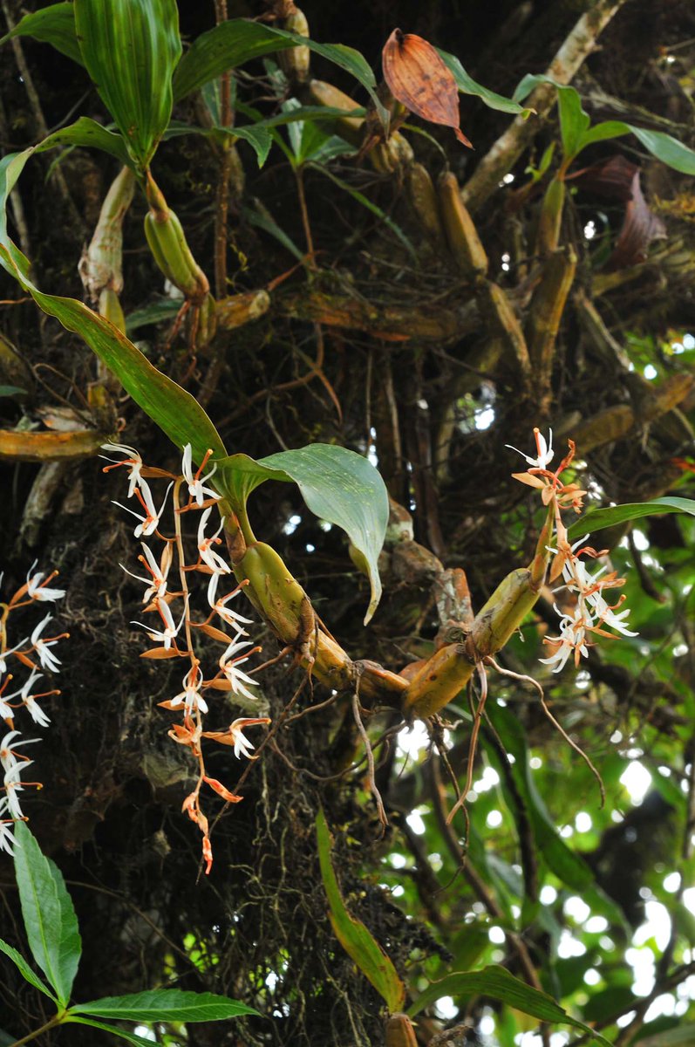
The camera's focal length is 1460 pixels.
Work out how far the green leaf located at (x=257, y=45) is from the camera's viewpoint. No need to be exact.
Answer: Around 83 cm.
Work out how far the sunlit leaf located at (x=356, y=930) is from the camera's viewpoint. No need to be exact.
Answer: Around 80 cm.
Work out how far the pleated leaf located at (x=324, y=494) is from the camera's viewpoint. No need to be exact.
Answer: Around 64 cm.
